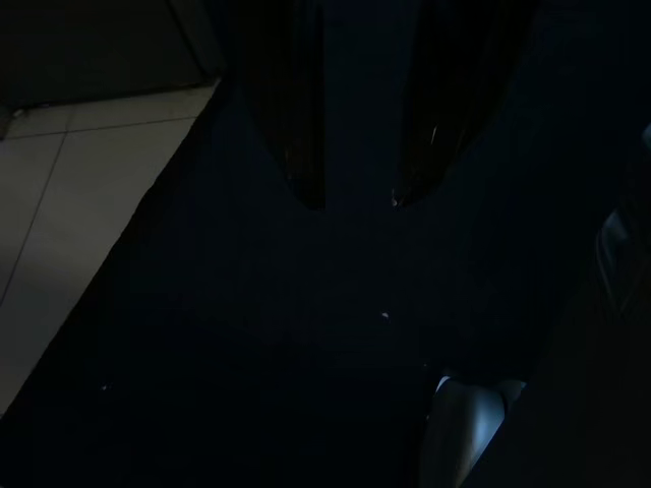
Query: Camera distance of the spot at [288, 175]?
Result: Approx. 3.4 inches.
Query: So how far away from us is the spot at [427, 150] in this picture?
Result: Approx. 3.2 inches.
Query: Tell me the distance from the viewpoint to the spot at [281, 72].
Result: Approx. 2.6 inches.
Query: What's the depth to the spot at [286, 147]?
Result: Approx. 3.1 inches.
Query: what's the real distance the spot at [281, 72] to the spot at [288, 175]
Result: Approx. 0.9 inches.
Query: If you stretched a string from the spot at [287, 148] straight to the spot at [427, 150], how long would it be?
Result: Approx. 1.1 inches.
